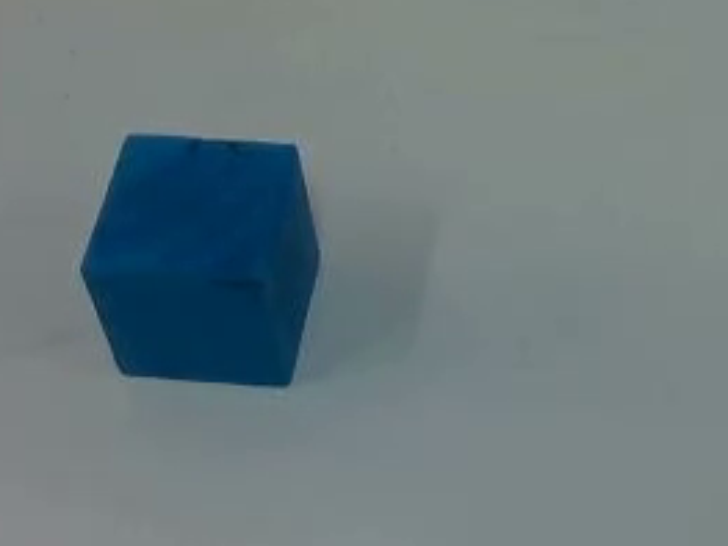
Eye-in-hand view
<question>what is distance of the point at (521,333) to the camera
A) 48 cm B) 164 cm C) 89 cm</question>
<answer>A</answer>
<question>In this photo, does the point at (377,151) lie less than 81 cm from the point the shot was taken from?
A) Yes B) No</question>
<answer>A</answer>
<question>how far between the point at (618,297) and the point at (89,428)
A) 15 cm B) 23 cm</question>
<answer>A</answer>
<question>Where along the depth axis is the point at (358,37), counting from the camera?
A) 56 cm B) 32 cm</question>
<answer>A</answer>
<question>How far away does the point at (590,356) sit from the point where this was shot?
A) 29 cm B) 47 cm</question>
<answer>B</answer>
<question>If I'm looking through this camera, how far away is the point at (618,297)?
A) 24 cm B) 48 cm</question>
<answer>B</answer>
<question>What's the range from the camera to the point at (89,428)?
A) 28 cm B) 47 cm</question>
<answer>B</answer>
<question>Estimate the distance from the camera to the point at (554,516).
A) 24 cm B) 44 cm</question>
<answer>B</answer>
